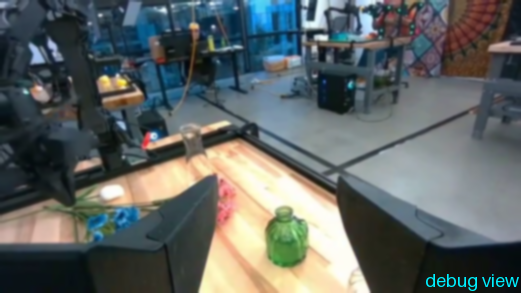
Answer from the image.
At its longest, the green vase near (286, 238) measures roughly 9.0 cm.
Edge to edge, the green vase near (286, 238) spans 6.3 cm.
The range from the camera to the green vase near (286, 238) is 37.2 cm.
